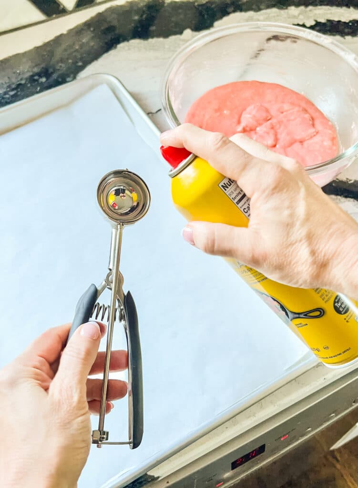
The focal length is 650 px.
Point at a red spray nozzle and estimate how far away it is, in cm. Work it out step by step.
Position in the image: (174, 155)
Edge pixels: (161, 153), (188, 157)
Size in pixels = √((188 - 161)² + (157 - 153)²) = 27 px
True size ≈ 2.1 cm
Distance = focal length · true size / size in pixels = 650 · 2.1 / 27 = 50.6 cm
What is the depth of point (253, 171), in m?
0.47
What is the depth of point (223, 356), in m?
0.60
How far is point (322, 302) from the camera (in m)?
0.52
